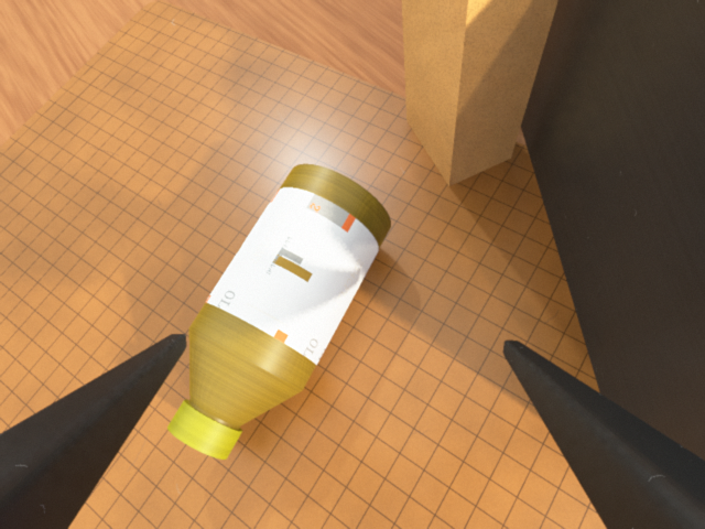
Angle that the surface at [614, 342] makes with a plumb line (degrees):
0
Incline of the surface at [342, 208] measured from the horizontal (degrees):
28
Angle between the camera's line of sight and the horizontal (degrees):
66
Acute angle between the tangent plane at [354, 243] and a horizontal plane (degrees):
54
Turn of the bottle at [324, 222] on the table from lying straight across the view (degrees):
62
